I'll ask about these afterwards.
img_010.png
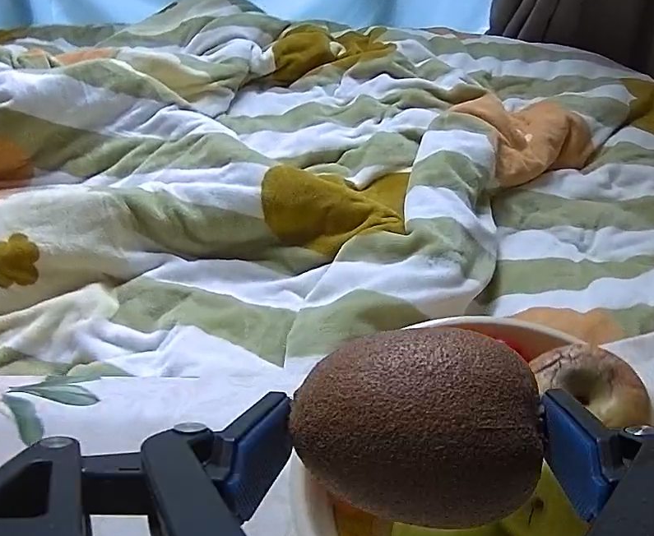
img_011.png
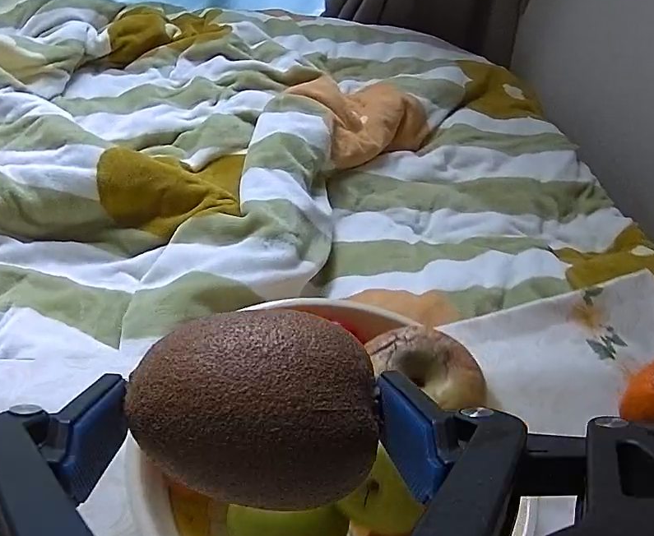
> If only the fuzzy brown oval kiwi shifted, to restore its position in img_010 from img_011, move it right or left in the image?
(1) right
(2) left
(1) right
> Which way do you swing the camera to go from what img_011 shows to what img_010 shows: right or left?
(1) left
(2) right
(1) left
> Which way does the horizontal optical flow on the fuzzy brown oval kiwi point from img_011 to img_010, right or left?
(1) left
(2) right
(2) right
